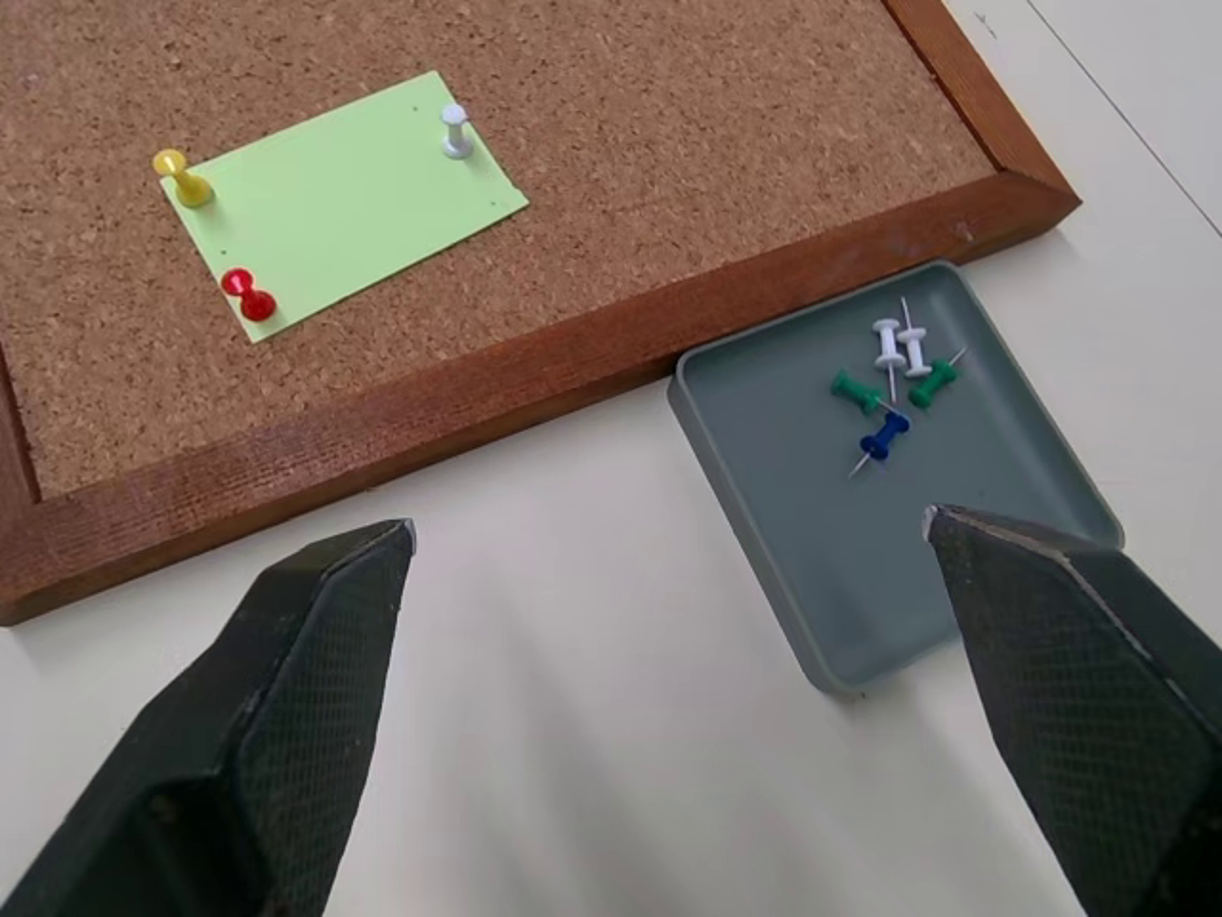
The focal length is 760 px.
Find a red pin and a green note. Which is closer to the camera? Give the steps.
Red pin: at (235, 281), depth ≈ 16.6 cm
Green note: at (350, 195), depth ≈ 18.9 cm
Compare the depths: 16.6 < 18.9
Answer: red pin
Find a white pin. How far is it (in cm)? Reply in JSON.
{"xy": [455, 144], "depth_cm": 19.5}
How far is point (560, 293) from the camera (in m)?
0.189
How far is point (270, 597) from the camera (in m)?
0.071
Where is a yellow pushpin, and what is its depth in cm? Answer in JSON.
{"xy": [172, 163], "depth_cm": 17.0}
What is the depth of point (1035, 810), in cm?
7.7
